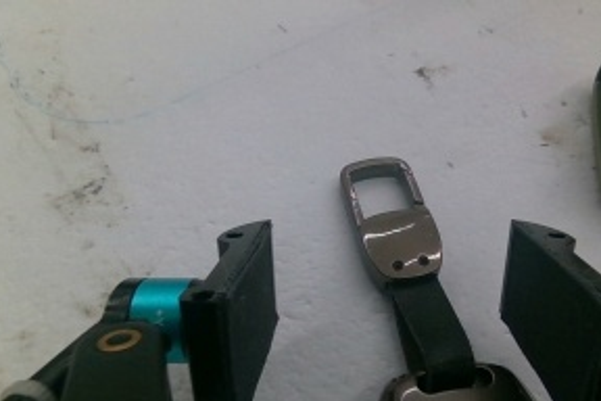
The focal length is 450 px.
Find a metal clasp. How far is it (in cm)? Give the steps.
Pixel: (397, 232)
Edge pixels: (360, 231), (424, 206)
Span in pixels = √((424 − 360)² + (231 − 206)²) = 69 px
Actual span ≈ 2.0 cm
Depth = focal length × actual span ÷ span in pixels = 450 × 2.0 ÷ 69 = 13.0 cm
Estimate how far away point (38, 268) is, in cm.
11.8
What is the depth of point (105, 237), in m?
0.124
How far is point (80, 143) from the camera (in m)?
0.141
